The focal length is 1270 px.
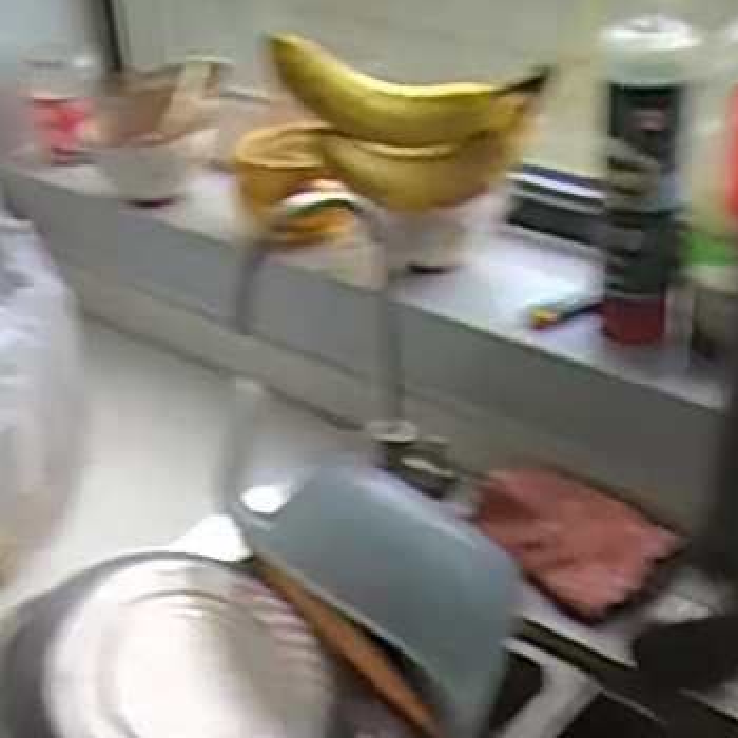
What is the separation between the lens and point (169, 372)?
3.724ft

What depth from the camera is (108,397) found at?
3.624 feet

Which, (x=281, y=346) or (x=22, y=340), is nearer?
(x=22, y=340)

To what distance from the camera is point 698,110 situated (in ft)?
2.743

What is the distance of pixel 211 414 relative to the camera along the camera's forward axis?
103.6 centimetres

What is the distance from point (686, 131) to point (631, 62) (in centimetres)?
6.0

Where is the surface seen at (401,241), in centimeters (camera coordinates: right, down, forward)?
(2.6, -9.9, 100.1)

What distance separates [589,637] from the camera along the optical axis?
81.5 cm

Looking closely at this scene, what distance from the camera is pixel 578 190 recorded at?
100.0 cm

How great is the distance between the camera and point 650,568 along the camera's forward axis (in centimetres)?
82.1

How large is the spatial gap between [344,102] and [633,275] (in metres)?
0.234

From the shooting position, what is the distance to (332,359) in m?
1.047

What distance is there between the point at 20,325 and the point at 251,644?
0.904 feet

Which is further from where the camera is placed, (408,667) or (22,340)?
(22,340)

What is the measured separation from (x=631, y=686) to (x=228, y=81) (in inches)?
24.39

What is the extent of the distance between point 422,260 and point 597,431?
0.203 m

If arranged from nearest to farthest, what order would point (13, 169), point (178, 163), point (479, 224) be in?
1. point (479, 224)
2. point (178, 163)
3. point (13, 169)

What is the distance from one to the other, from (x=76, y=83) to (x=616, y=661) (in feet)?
2.367

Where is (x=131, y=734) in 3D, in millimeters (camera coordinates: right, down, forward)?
(-132, 203, 699)

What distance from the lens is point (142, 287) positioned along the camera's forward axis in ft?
3.916

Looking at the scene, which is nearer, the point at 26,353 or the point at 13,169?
the point at 26,353

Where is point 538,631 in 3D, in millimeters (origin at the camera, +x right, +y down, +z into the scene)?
(111, 171, 818)

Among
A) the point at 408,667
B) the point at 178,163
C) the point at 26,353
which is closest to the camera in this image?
the point at 408,667
